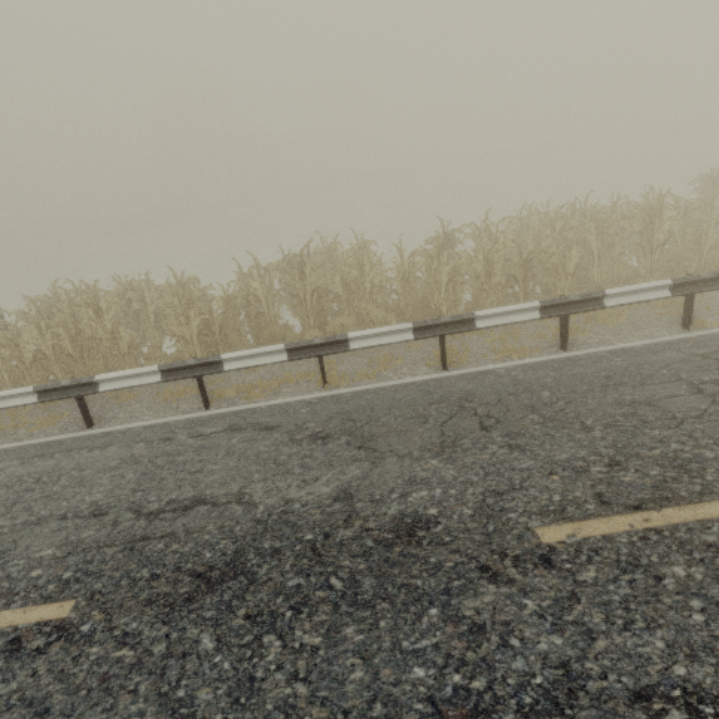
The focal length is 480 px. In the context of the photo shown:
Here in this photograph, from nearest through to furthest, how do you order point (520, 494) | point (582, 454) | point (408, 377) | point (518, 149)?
point (520, 494)
point (582, 454)
point (408, 377)
point (518, 149)

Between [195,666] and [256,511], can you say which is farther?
[256,511]

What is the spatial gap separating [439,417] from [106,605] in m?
4.15

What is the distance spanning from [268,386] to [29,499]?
3784mm

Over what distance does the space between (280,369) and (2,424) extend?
16.6ft

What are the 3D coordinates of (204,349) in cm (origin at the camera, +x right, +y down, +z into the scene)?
(-311, -21, 935)

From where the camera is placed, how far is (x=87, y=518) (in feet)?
17.1

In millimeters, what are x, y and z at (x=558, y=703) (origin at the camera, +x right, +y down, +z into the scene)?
(1197, 2078, 3023)

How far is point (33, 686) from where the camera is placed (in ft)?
11.4

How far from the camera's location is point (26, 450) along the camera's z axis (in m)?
7.11

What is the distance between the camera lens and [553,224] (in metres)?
11.3

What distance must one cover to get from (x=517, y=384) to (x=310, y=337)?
437cm

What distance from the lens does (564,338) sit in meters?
7.98

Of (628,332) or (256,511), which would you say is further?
(628,332)

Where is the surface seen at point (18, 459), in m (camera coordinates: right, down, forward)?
(-5.08, 1.48, 6.85)

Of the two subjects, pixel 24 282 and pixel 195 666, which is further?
pixel 24 282

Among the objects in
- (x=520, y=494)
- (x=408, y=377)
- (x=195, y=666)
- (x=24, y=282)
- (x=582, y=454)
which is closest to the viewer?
(x=195, y=666)

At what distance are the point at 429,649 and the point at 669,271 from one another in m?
11.5

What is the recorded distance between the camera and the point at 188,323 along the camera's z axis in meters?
9.13
